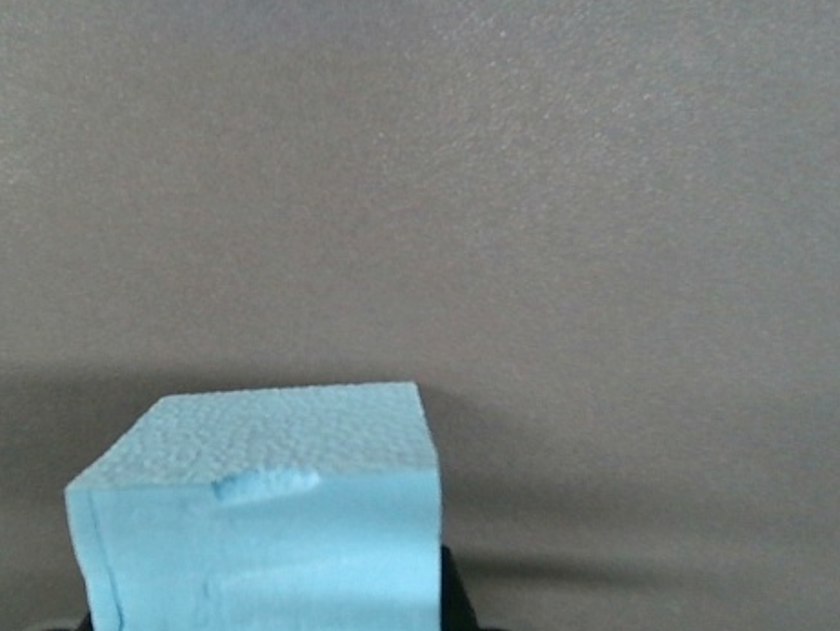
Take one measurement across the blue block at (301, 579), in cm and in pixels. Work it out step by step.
Actual span ~ 5.6 cm
Opposite edges: (86, 579), (439, 579)
Apparent span = 439 - 86 = 353 px
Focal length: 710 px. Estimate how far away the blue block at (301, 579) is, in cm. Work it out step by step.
Distance = focal length * actual span / apparent span = 710 * 5.6 / 353 = 11.3 cm
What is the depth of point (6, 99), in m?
0.168
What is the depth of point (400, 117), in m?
0.163
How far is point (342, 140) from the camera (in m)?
0.164
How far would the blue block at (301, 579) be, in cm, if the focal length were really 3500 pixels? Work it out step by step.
Distance = focal length * actual span / apparent span = 3500 * 5.6 / 353 = 55.5 cm
